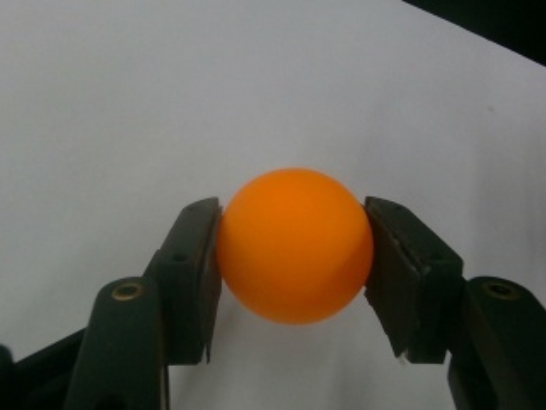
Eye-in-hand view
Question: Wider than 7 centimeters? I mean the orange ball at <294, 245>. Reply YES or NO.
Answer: NO

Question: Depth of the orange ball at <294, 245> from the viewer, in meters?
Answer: Looks like 0.071 meters.

